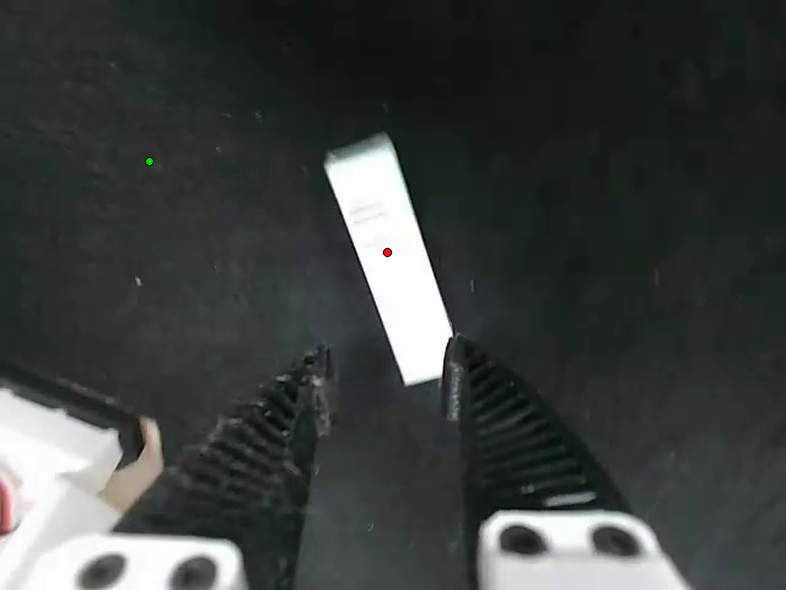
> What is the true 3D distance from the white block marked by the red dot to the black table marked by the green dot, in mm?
61mm
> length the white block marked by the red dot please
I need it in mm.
68mm
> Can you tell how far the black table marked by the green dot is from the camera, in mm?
133mm
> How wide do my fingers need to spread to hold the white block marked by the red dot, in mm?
17mm
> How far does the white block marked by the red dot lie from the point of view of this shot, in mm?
141mm
